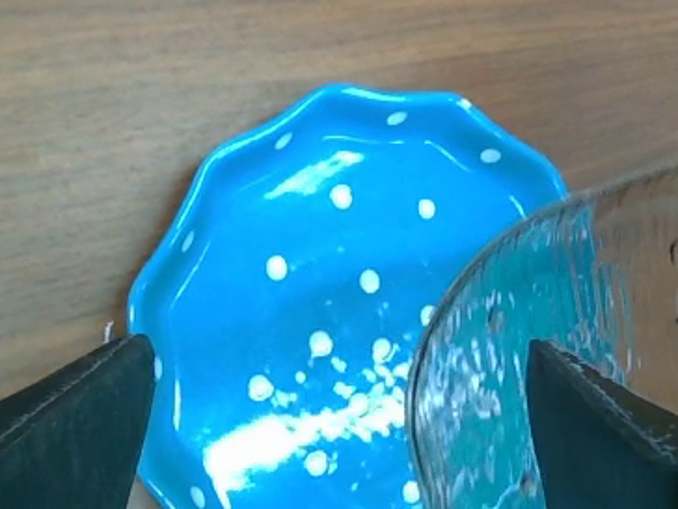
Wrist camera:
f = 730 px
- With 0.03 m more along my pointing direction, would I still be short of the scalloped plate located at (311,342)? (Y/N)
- Y.
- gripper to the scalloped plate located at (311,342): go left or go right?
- Left.
